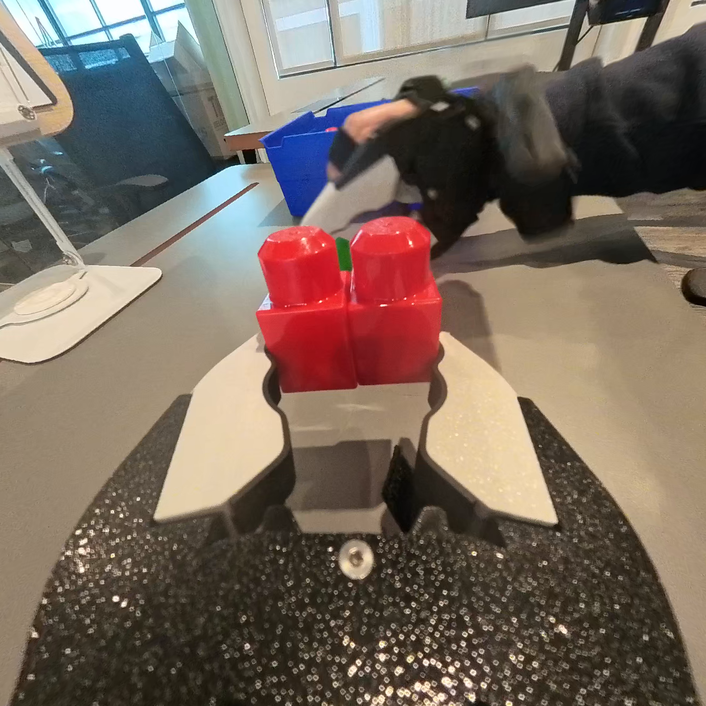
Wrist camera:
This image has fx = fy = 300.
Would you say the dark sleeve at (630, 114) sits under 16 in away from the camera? yes
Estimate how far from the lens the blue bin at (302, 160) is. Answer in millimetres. about 390 mm
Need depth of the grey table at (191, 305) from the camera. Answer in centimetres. about 31.9 cm
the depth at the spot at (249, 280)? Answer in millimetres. about 341 mm
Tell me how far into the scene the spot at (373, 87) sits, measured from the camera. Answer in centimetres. about 111.3 cm
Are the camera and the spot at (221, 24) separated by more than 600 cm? no
